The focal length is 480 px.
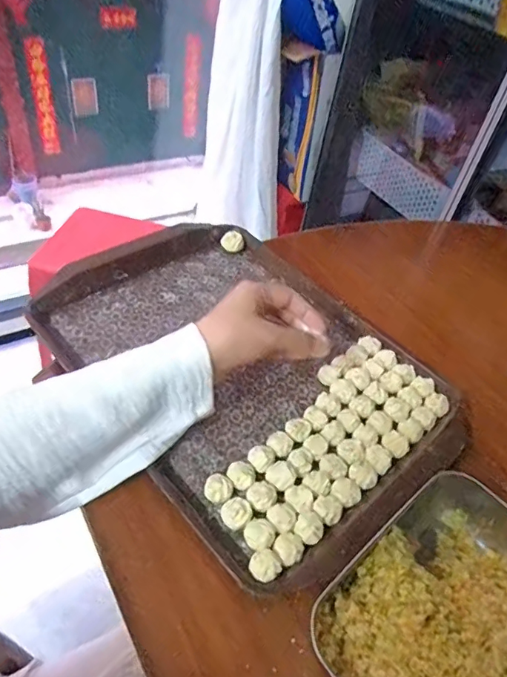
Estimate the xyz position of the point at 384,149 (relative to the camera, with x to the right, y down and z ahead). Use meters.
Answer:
(0.355, -0.512, 1.308)

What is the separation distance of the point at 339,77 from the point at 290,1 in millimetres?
205

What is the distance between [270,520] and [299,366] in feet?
0.583

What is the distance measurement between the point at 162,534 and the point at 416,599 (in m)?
0.185

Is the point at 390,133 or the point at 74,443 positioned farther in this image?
the point at 390,133

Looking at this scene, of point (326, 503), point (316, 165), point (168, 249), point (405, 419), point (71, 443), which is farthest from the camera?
point (316, 165)

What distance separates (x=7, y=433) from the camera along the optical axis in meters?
0.337

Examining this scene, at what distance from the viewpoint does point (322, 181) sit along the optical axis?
4.476 feet

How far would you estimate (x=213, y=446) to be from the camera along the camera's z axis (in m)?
0.436

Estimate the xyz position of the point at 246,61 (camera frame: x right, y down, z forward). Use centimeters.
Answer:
(-1.8, -68.8, 120.2)

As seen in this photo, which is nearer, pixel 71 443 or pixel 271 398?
pixel 71 443

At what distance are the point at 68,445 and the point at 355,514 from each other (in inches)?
9.02

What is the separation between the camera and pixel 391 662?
0.991 feet

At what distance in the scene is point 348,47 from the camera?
3.798 ft

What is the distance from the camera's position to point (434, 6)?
1.105 meters

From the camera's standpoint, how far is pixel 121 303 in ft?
1.787

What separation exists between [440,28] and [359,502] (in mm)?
1181

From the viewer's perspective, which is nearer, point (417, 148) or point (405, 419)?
point (405, 419)

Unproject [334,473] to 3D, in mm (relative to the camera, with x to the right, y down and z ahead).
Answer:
(71, 118, 419)

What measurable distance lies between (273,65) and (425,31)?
0.365 meters

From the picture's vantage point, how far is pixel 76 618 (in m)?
0.966

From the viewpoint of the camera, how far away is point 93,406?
35.4 cm

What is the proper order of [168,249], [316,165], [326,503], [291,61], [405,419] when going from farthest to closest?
1. [316,165]
2. [291,61]
3. [168,249]
4. [405,419]
5. [326,503]
